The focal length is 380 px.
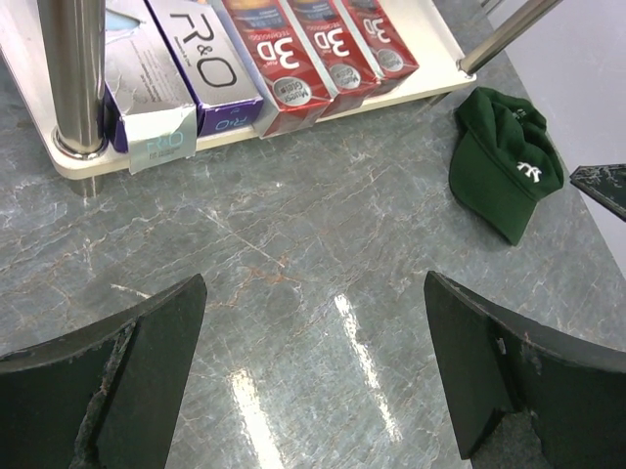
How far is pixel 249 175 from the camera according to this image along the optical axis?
37.2 cm

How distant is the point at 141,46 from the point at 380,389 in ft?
1.11

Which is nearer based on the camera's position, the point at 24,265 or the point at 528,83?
the point at 24,265

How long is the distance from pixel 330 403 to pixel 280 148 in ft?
0.82

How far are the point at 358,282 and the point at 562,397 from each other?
12.86 inches

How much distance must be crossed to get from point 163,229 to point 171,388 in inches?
8.75

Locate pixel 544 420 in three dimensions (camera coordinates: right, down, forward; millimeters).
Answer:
(42, 34, 70)

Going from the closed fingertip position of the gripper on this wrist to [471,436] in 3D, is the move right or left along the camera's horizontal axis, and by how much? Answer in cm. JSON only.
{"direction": "right", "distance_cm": 4.4}

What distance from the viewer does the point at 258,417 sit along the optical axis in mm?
302

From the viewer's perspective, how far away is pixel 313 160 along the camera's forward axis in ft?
1.36

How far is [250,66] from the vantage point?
0.935ft

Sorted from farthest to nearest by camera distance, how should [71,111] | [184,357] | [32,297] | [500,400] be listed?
1. [32,297]
2. [71,111]
3. [184,357]
4. [500,400]

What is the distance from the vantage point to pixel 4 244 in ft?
0.86

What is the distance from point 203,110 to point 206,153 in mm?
108

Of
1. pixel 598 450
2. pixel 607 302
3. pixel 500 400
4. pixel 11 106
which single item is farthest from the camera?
pixel 607 302

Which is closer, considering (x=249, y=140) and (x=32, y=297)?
(x=32, y=297)

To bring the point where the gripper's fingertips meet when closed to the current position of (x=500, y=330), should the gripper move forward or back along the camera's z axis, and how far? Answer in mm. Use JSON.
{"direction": "back", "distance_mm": 60}

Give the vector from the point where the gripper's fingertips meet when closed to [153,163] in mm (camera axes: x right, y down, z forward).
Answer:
(-107, -66, 102)

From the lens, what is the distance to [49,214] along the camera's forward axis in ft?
0.92

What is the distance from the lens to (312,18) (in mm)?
335

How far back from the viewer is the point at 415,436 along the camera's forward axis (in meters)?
0.36

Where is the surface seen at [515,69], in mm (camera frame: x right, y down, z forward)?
(390, -329, 753)

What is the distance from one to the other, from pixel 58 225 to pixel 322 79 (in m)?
0.23

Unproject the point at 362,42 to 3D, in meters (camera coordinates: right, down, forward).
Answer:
(0.040, -0.180, 0.354)

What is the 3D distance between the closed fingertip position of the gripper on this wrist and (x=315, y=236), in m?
0.23

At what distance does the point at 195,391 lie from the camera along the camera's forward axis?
287 mm

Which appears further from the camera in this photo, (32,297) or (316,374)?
(316,374)
